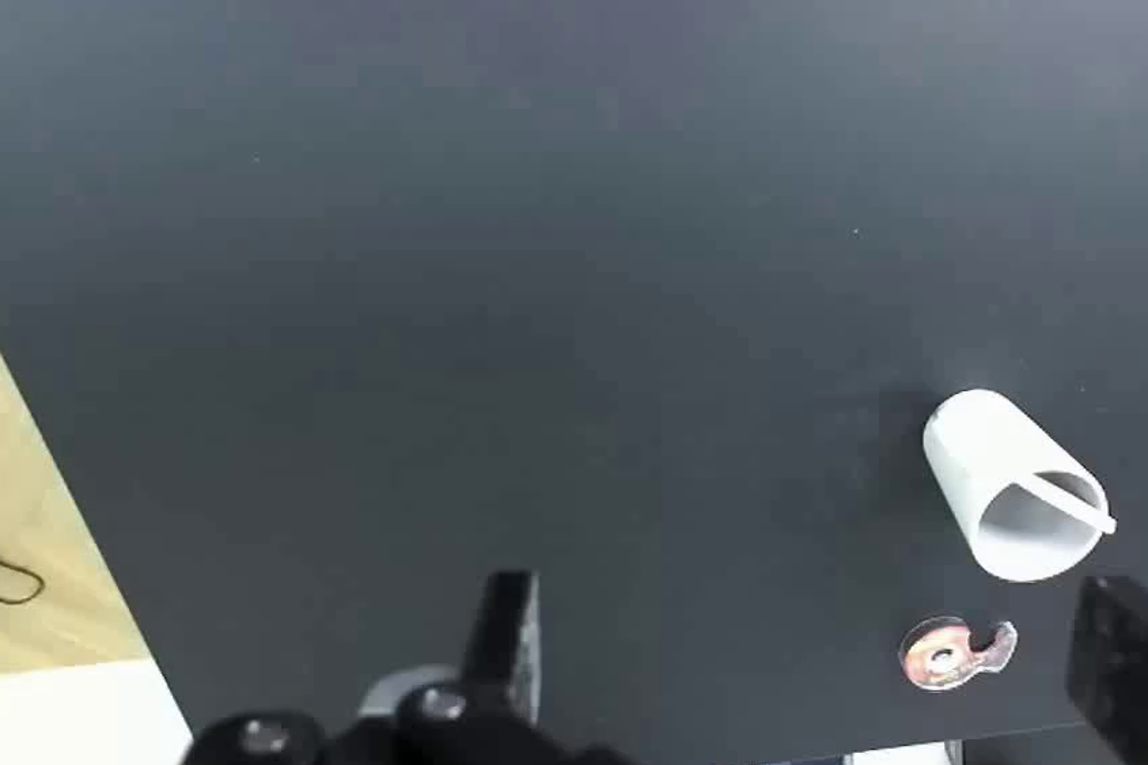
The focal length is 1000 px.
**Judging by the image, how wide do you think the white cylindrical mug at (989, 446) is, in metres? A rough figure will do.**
Around 0.08 metres across.

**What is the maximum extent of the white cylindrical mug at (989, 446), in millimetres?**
About 139 millimetres.

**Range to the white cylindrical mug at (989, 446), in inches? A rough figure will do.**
Roughly 25 inches.

